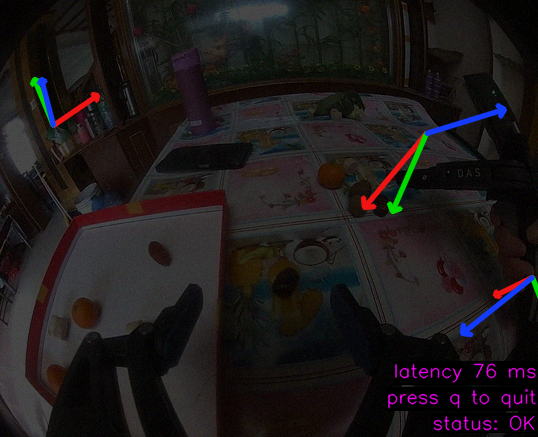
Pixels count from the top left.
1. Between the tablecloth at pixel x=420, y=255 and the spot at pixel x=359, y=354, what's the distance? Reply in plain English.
roughly 15.9 centimetres
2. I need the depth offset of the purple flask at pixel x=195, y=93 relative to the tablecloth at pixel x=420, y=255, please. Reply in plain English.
It's 19.9 centimetres farther away.
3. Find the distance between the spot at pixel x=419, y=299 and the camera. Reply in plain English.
13.9 centimetres from the camera.
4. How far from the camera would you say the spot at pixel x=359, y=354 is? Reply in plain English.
About 6.7 centimetres.
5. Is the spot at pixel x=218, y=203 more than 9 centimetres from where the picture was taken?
yes
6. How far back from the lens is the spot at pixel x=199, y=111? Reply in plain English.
Roughly 40.0 centimetres.
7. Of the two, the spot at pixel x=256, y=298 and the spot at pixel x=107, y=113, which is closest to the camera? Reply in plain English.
The spot at pixel x=256, y=298 sits closer.
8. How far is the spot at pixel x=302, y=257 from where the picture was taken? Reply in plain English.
Somewhere near 18.8 centimetres.
